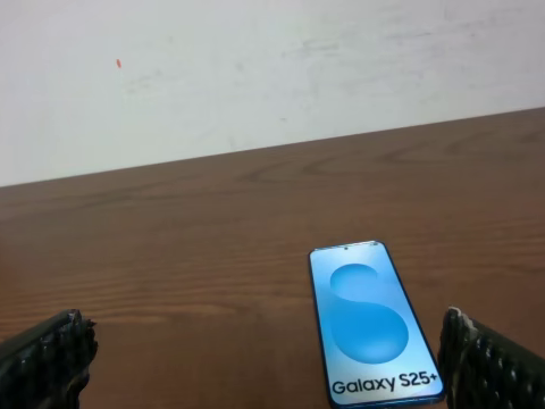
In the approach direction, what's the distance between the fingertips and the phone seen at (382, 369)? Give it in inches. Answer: 4.0 in.
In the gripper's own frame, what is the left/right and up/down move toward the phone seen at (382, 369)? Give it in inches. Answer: 3.0 in right / 5.3 in down.
